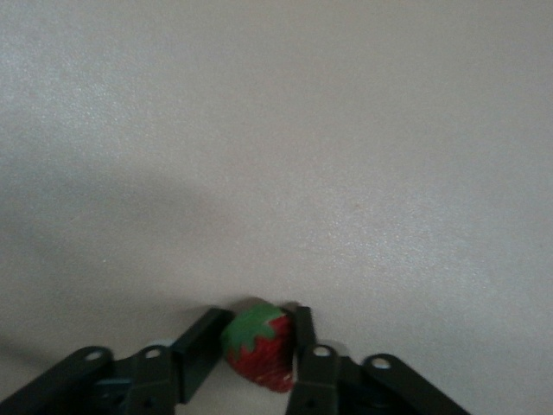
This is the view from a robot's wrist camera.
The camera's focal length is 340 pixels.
Prompt: Where in the image can you see the strawberry?
Response: column 257, row 351

